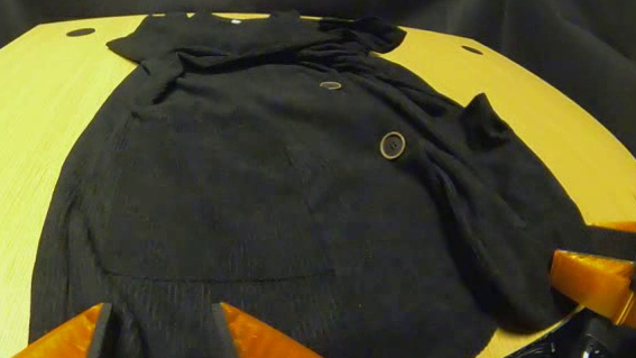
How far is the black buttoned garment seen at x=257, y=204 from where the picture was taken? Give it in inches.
7.8
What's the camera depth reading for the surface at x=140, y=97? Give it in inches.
10.3
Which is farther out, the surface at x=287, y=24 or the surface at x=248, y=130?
surface at x=287, y=24
